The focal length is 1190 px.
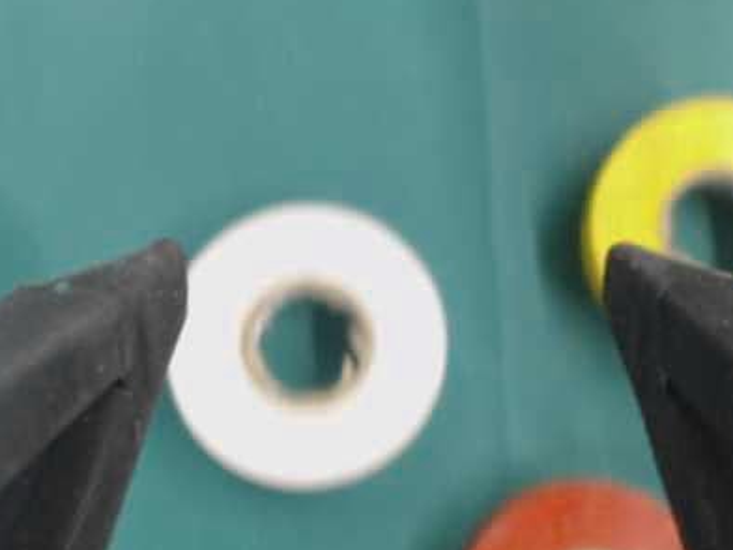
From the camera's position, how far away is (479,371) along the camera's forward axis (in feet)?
1.14

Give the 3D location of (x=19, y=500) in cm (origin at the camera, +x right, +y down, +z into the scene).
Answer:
(-3.8, 2.5, 13.2)

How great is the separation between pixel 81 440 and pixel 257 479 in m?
0.21

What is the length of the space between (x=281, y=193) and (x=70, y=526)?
0.748 ft

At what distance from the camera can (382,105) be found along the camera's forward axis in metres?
0.36

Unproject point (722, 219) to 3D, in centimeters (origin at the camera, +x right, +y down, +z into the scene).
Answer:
(10.6, -1.6, 35.3)

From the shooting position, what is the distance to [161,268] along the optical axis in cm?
15.3

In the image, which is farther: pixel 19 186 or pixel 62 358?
pixel 19 186

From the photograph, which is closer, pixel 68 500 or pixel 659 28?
pixel 68 500

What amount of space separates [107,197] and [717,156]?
178 mm

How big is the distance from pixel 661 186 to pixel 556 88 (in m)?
0.05

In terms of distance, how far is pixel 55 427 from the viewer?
118mm

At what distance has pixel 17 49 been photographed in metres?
0.36

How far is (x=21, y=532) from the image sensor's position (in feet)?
0.43

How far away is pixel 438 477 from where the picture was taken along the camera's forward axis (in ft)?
1.13

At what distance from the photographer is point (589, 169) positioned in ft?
1.16

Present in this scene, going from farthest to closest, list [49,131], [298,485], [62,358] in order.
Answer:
[49,131] → [298,485] → [62,358]

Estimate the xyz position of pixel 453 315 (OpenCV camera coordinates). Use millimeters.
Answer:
(26, 12, 350)

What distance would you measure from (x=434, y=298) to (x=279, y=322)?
1.90 inches

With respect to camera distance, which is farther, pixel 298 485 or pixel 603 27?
pixel 603 27

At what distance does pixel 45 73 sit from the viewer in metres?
0.35

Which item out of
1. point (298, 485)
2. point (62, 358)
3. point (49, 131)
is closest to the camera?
point (62, 358)
